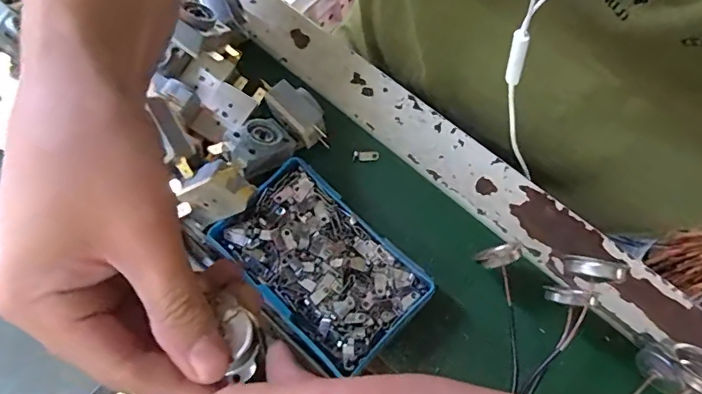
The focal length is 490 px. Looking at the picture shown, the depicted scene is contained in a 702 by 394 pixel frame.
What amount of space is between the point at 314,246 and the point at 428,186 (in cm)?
8.1

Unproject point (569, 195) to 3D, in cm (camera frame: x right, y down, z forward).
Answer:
(15.6, -0.1, 34.2)

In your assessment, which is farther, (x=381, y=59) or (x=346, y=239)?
(x=381, y=59)

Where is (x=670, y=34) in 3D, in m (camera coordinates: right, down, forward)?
(0.140, -0.071, 0.208)

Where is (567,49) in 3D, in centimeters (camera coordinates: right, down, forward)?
(12.0, -8.2, 26.5)

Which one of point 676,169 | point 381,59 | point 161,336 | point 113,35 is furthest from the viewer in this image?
point 381,59

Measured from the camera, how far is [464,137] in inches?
12.24

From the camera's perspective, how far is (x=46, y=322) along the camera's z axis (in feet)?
0.53

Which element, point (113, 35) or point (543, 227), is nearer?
point (113, 35)

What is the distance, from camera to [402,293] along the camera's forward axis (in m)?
0.27

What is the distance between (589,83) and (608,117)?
24 millimetres

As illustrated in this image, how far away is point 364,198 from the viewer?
1.024ft

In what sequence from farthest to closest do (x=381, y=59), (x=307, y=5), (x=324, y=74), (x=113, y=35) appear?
(x=307, y=5) > (x=381, y=59) > (x=324, y=74) > (x=113, y=35)

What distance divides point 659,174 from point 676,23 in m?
0.10

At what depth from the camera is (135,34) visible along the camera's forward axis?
0.678 feet

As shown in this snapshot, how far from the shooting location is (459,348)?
26.9 cm

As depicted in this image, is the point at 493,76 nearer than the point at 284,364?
No

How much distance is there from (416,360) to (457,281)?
51 millimetres

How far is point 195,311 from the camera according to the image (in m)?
0.17

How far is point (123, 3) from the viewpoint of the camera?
0.20 meters

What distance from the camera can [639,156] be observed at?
280mm

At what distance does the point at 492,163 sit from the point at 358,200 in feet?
0.29
